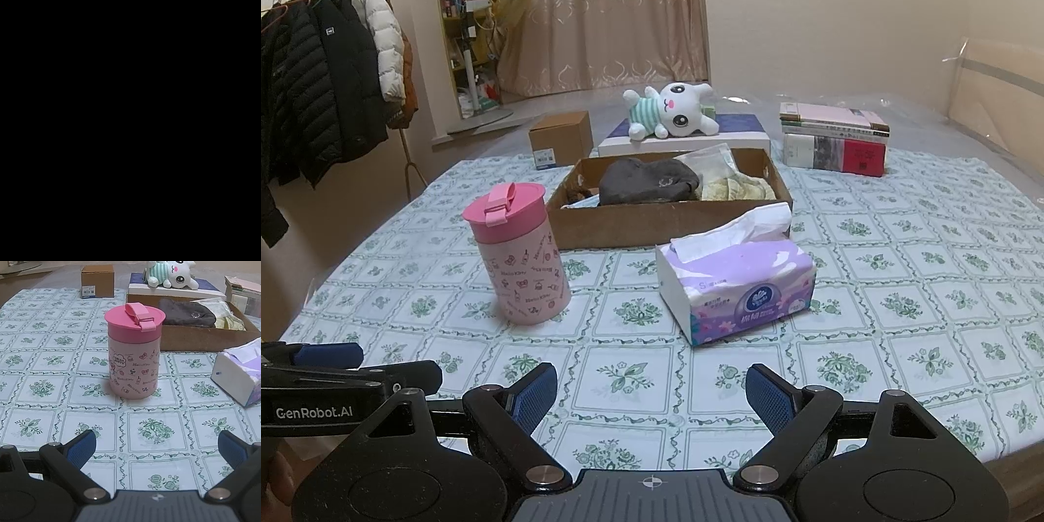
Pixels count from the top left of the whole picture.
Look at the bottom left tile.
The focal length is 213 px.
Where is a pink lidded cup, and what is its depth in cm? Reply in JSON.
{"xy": [134, 355], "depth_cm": 30.2}
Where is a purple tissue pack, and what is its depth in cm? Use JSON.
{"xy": [251, 371], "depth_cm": 32.5}
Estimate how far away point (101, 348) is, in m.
0.455
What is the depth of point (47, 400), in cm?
32.0
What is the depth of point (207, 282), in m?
0.842
